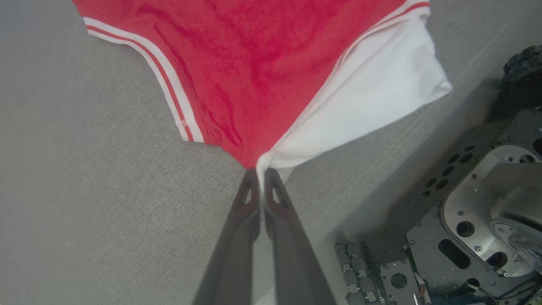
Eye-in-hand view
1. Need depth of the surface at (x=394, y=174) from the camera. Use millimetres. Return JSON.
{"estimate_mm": 187}
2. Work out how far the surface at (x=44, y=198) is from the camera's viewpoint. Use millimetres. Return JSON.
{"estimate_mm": 214}
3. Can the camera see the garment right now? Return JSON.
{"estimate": true}
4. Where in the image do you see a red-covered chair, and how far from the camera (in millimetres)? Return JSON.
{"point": null, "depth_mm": null}
